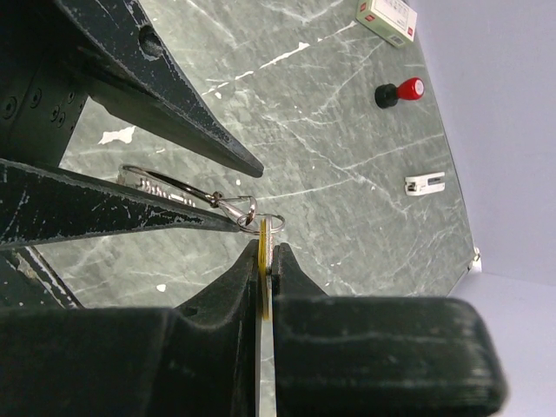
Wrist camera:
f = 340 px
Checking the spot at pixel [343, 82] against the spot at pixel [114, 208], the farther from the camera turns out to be the spot at pixel [343, 82].
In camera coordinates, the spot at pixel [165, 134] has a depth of 13.9 centimeters.
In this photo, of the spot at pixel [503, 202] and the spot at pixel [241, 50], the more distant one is the spot at pixel [503, 202].
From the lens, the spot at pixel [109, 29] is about 8.2 centimeters away.
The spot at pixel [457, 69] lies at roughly 66.8 centimeters from the camera.
